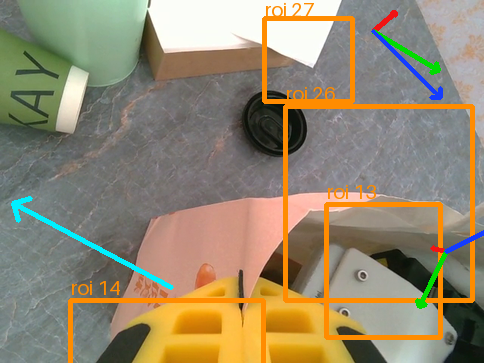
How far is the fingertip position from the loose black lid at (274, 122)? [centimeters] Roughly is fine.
approximately 34 cm
